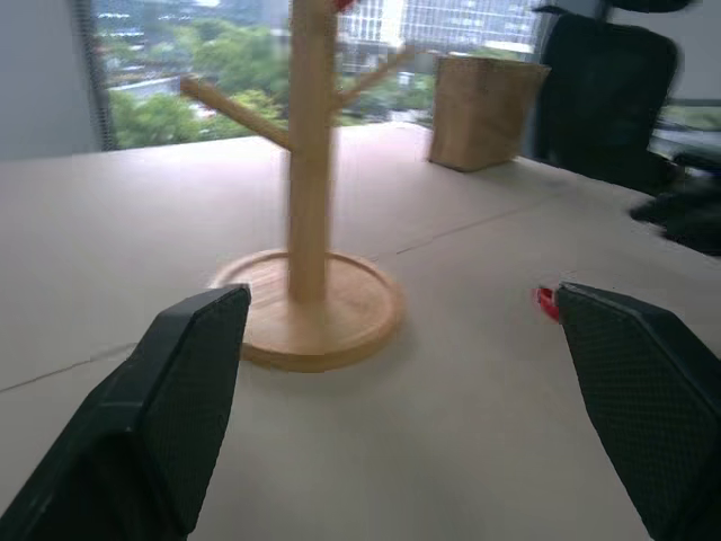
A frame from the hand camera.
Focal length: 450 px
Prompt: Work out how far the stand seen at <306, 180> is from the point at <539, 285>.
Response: roughly 7.8 inches

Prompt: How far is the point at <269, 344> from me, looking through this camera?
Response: About 9.2 inches from the camera.

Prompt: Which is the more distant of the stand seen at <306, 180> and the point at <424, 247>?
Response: The point at <424, 247>, by depth.

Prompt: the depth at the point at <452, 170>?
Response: 24.6 inches or so.

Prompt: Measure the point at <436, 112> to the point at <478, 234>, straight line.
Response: The distance is about 10.8 inches.

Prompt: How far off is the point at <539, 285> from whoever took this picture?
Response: Around 13.2 inches.

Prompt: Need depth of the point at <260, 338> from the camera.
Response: Maybe 9.4 inches.

